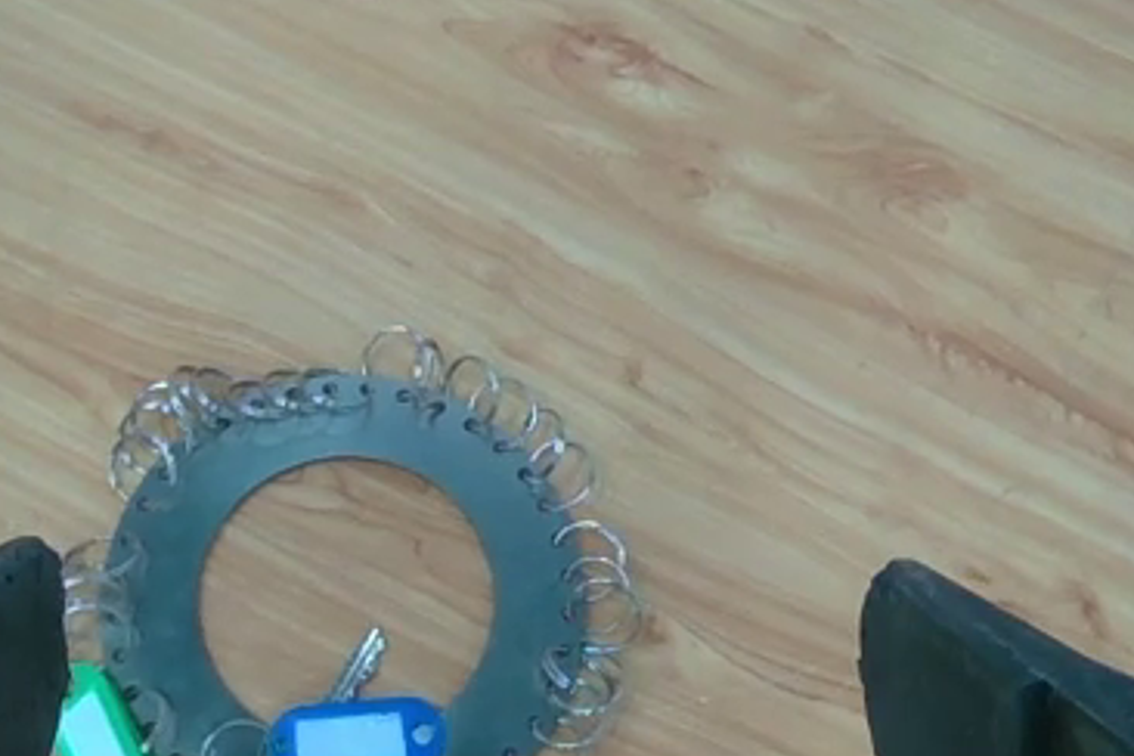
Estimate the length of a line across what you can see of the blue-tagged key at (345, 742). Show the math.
Actual span ≈ 4.8 cm
Endpoints: (272, 750), (445, 732)
Span in pixels = √((445 - 272)² + (750 - 732)²) = 174 px
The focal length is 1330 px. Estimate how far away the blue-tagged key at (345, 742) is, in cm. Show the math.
Distance from the camera = focal length × actual span / span in pixels = 1330 × 4.8 / 174 = 36.7 cm
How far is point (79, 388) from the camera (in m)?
0.404
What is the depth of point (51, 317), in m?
0.412
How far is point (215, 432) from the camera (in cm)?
40.1
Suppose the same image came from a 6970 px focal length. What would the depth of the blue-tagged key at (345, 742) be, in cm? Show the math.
Distance from the camera = focal length × actual span / span in pixels = 6970 × 4.8 / 174 = 192.3 cm
